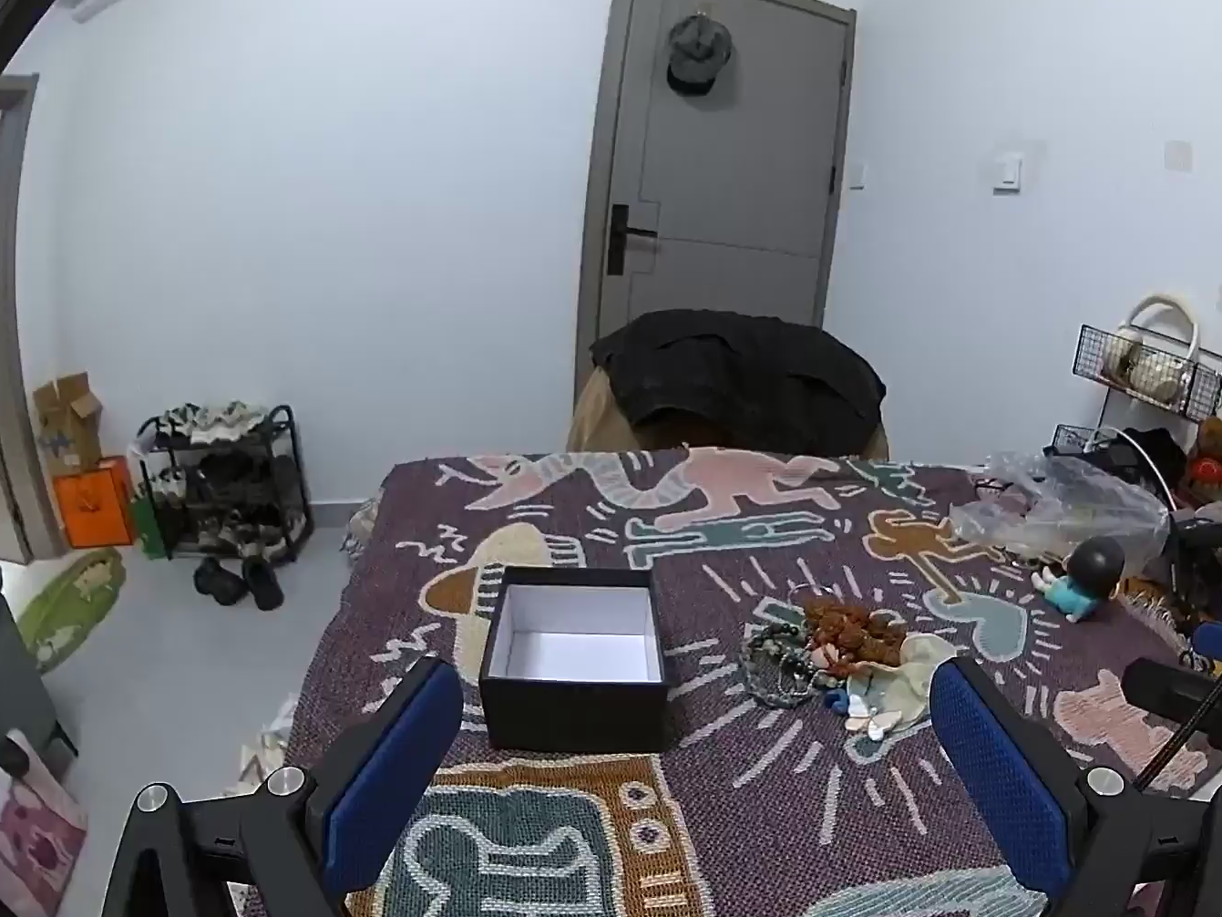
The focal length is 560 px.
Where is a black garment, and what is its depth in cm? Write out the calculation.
Pixel: (776, 383)
Opposite edges: (592, 355), (879, 403)
Size in the image = sqrt((879 - 592)^2 + (403 - 355)^2) = 291 px
True size ≈ 47.9 cm
Distance = focal length * true size / size in the image = 560 * 47.9 / 291 = 92.2 cm
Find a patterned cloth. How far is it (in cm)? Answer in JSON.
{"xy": [771, 880], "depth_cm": 23.6}
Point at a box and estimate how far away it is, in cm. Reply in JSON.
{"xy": [539, 695], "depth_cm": 27.7}
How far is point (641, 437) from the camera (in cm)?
82.7
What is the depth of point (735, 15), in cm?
136.2
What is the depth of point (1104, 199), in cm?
78.8
